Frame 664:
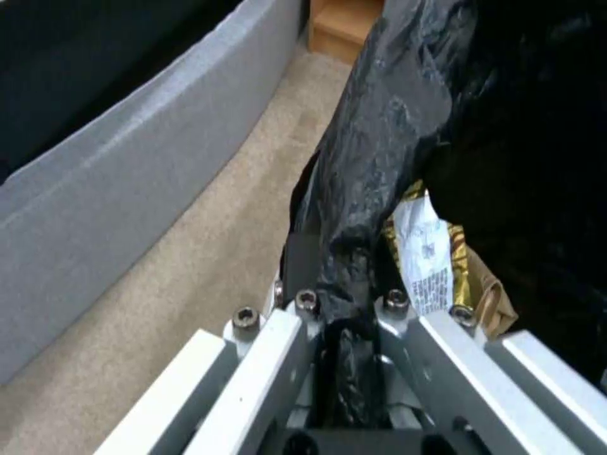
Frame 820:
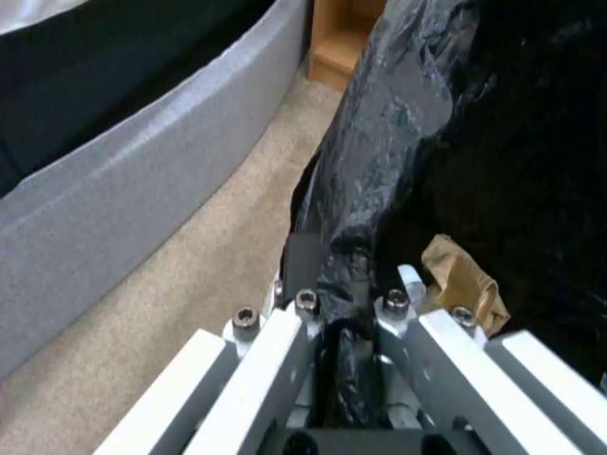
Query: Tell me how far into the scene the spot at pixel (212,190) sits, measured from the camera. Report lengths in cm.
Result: Around 63.5 cm
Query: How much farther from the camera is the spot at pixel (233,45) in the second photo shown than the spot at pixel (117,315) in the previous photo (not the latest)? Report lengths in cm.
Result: 11.8 cm
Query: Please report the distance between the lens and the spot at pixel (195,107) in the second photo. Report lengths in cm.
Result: Around 51.3 cm
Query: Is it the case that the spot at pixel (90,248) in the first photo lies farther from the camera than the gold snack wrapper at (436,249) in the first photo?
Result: Yes
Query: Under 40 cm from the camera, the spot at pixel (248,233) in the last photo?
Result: No
